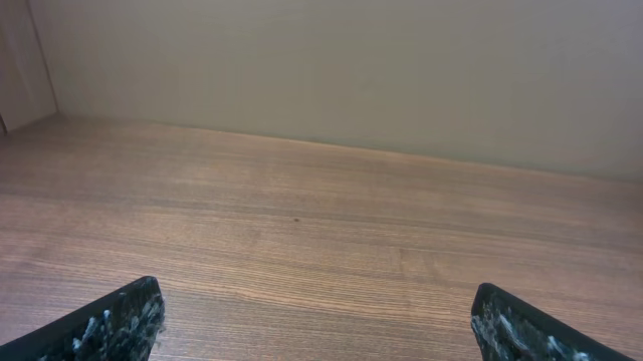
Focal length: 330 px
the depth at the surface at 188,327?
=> Its depth is about 26.7 cm.
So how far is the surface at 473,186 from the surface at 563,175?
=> Close to 21.8 cm.
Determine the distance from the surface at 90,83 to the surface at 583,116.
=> Just about 90.8 cm.
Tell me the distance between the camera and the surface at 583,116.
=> Estimated at 58.3 cm.
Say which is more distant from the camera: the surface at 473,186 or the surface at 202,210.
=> The surface at 473,186 sits farther back.
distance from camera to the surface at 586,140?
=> Around 60.5 cm.
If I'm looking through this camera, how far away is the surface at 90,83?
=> Roughly 60.4 cm.
